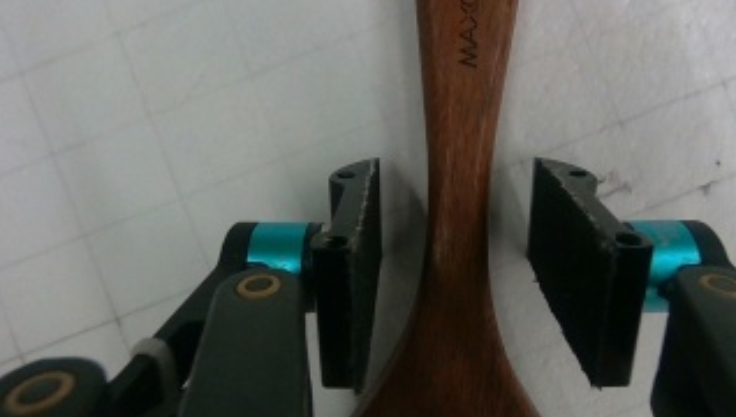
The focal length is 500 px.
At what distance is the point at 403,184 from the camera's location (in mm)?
109

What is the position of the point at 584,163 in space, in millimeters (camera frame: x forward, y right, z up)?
(105, 47, 10)

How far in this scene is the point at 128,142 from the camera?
115 mm

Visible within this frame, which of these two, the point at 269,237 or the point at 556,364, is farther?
the point at 556,364

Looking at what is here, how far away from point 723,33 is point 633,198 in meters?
0.040

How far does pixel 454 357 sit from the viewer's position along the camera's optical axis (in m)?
0.092

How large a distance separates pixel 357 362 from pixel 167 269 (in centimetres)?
6.1

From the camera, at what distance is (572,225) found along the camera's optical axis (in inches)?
2.94

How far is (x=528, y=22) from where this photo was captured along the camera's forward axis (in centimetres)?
10.4

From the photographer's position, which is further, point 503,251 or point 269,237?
point 503,251

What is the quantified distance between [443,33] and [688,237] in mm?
51

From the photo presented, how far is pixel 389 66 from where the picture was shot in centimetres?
10.8

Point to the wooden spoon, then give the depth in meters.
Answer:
(466, 137), 0.089 meters

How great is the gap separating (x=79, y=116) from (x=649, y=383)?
0.452ft

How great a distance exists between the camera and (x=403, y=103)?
108 millimetres

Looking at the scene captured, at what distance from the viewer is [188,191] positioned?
11.5 centimetres

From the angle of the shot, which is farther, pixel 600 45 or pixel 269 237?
pixel 600 45

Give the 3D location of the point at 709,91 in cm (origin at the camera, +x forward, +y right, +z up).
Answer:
(10.1, 7.3, 2.5)
